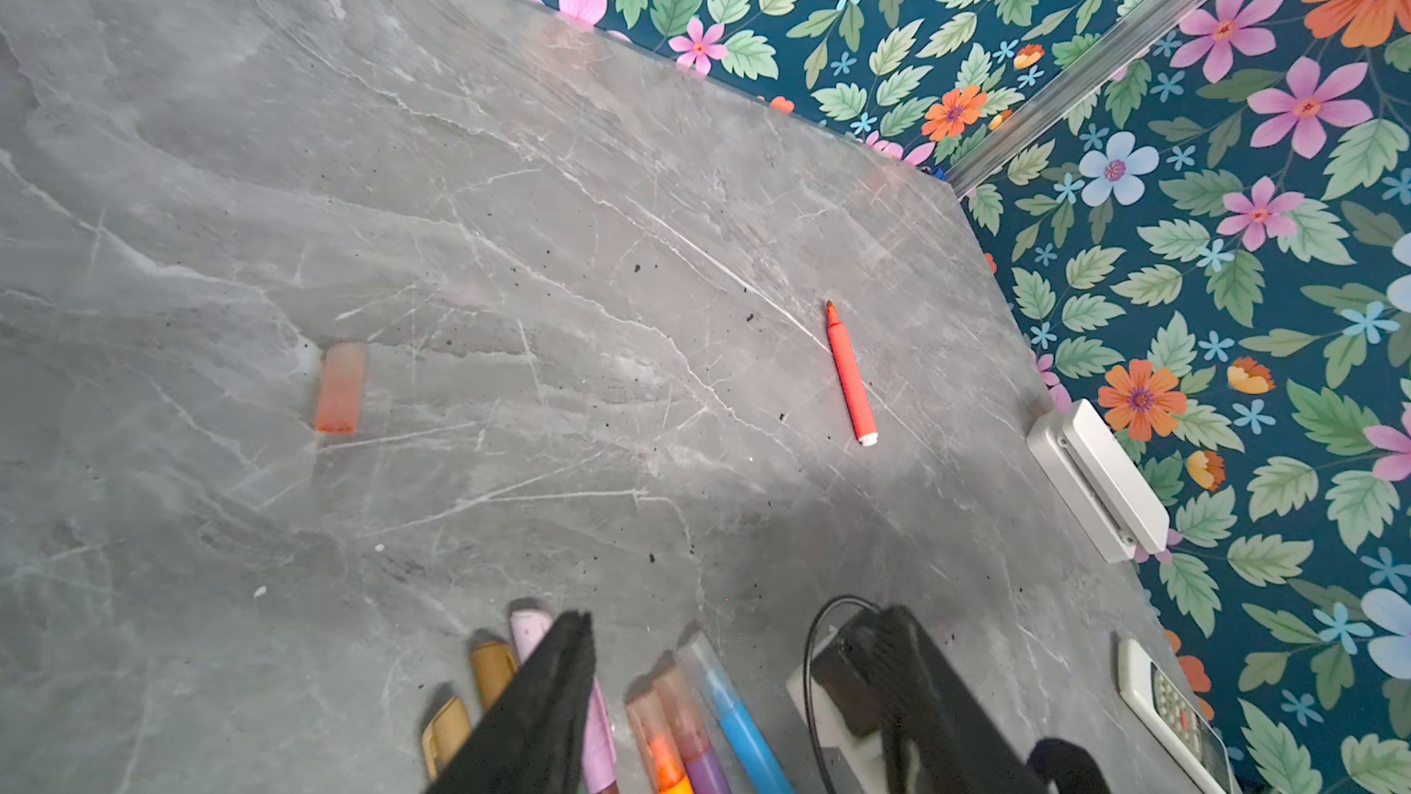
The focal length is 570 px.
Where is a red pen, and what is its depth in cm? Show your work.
Location: (854, 389)
Edges: (828, 303), (870, 445)
Size in the image = sqrt((870 - 828)**2 + (445 - 303)**2) = 148 px
Physical size ~ 12.0 cm
Depth = focal length * physical size / size in the image = 570 * 12.0 / 148 = 46.2 cm
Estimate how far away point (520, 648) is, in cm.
24.9
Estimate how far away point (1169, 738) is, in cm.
48.2
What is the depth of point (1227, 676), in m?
0.595
